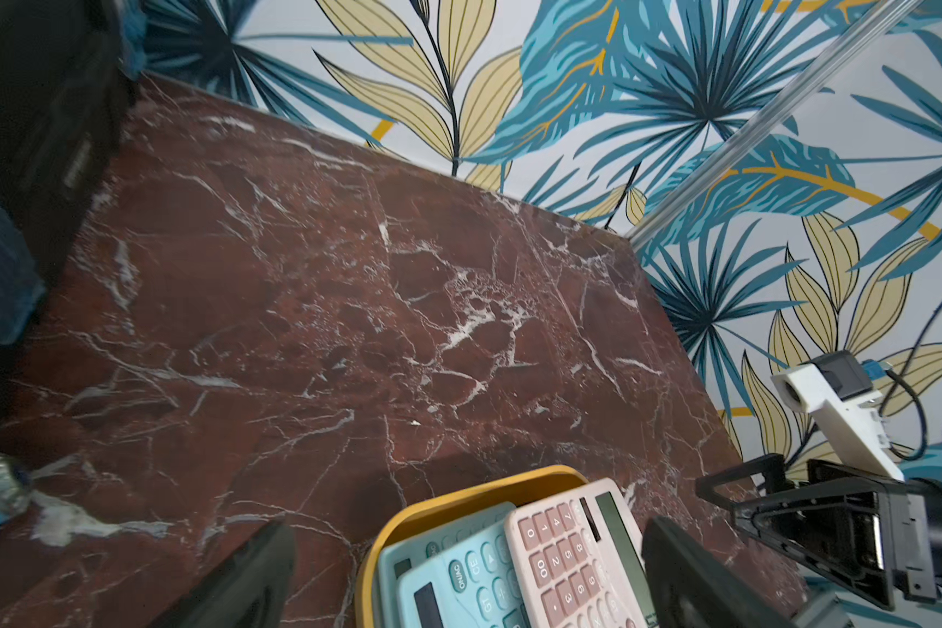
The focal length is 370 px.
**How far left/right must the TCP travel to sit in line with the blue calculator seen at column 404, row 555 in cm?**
left 4.4 cm

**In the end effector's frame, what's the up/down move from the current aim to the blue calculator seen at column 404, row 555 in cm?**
down 16.2 cm

